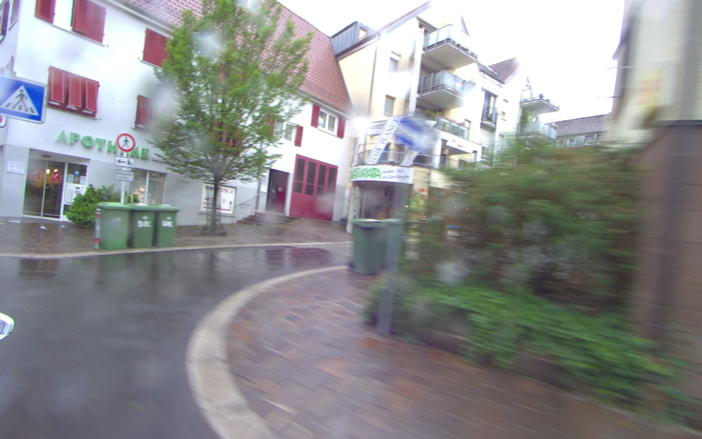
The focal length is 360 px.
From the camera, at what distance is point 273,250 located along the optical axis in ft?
34.2

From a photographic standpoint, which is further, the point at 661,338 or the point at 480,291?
the point at 480,291

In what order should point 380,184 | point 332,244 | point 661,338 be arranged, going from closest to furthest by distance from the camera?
point 661,338 < point 332,244 < point 380,184

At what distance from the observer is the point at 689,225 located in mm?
3200

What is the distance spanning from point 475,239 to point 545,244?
845mm

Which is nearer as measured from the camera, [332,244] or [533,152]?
[533,152]

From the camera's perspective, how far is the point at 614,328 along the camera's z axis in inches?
140

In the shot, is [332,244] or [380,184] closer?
[332,244]

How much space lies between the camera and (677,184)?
3117mm

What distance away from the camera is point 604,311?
3872 millimetres

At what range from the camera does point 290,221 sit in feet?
60.6

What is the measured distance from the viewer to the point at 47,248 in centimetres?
794

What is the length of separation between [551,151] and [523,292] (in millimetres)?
1593

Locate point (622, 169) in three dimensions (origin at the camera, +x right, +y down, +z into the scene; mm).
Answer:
(2865, -607, 3834)

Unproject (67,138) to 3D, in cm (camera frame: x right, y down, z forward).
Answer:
(-996, -306, 1260)

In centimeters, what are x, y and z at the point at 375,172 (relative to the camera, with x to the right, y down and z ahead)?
(109, -262, 1734)

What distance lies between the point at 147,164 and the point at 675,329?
16.3m

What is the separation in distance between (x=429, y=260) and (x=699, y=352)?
9.02 feet

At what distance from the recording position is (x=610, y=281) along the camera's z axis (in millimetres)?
3585

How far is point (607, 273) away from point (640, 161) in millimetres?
1379

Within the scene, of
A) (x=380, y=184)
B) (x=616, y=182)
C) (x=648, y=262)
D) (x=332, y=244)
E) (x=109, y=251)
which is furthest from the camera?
(x=380, y=184)

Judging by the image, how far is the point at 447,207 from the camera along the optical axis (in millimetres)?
4937

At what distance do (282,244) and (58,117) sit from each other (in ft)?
28.9
